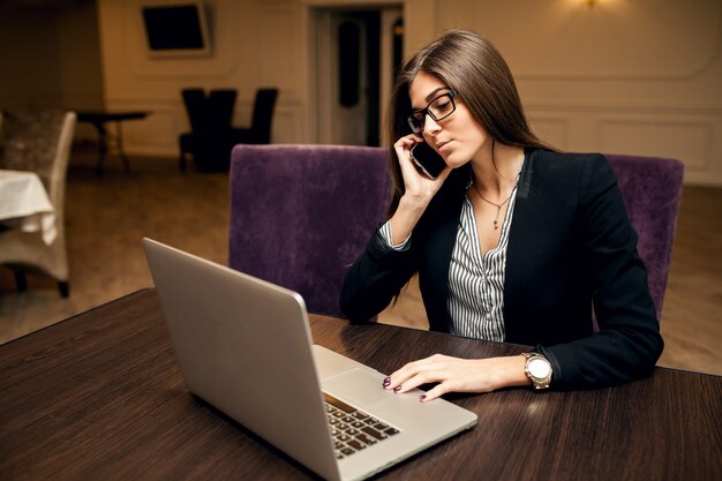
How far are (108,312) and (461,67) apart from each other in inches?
30.8

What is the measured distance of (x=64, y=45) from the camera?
11.6m

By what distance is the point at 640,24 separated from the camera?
6766 mm

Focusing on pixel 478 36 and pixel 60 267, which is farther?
pixel 60 267

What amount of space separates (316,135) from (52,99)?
18.6 feet

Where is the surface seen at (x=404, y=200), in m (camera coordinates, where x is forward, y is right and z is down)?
(1.26, 0.08, -0.08)

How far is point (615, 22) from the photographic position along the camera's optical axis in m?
6.84

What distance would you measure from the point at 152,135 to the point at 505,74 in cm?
937

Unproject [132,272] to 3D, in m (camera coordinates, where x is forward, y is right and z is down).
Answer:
(4.10, -1.44, 0.20)

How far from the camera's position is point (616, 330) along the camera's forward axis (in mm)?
1021

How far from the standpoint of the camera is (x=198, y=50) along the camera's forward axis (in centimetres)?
920

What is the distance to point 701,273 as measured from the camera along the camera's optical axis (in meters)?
4.07

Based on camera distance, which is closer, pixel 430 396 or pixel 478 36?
pixel 430 396

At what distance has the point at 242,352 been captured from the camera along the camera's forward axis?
71 cm

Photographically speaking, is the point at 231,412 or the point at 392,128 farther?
the point at 392,128

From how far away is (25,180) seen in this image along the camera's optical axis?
2986 mm

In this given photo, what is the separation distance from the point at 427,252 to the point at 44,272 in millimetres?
2815

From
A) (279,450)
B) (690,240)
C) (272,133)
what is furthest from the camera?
(272,133)

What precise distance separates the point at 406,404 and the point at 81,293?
129 inches

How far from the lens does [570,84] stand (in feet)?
23.7

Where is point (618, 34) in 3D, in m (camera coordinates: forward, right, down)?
(6.87, 2.71, -2.17)

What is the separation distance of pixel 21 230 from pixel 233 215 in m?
2.05

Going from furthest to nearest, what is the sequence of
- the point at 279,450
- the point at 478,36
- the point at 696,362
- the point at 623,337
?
the point at 696,362 > the point at 478,36 > the point at 623,337 > the point at 279,450
